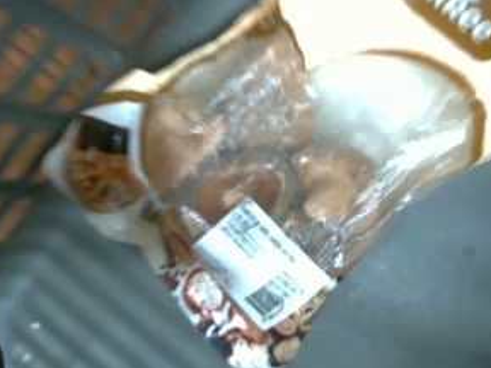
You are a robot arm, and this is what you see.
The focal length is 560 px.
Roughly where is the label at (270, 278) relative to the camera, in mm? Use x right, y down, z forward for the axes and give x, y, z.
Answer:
(5, 45, 228)
